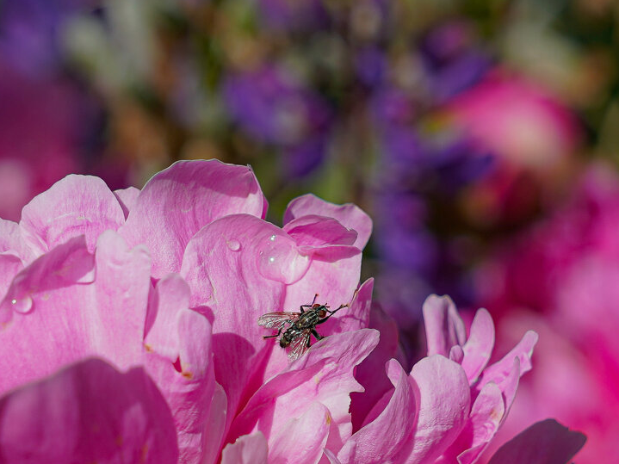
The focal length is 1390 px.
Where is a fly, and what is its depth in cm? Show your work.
Location: (298, 325)
Opposite edges: (263, 338), (347, 304)
Size in the image = sqrt((347 - 263)^2 + (338 - 304)^2) = 91 px
True size ≈ 1.1 cm
Distance from the camera = focal length * true size / size in the image = 1390 * 1.1 / 91 = 16.8 cm
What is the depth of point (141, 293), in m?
0.148
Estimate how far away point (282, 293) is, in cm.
16.4
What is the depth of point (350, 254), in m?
0.165
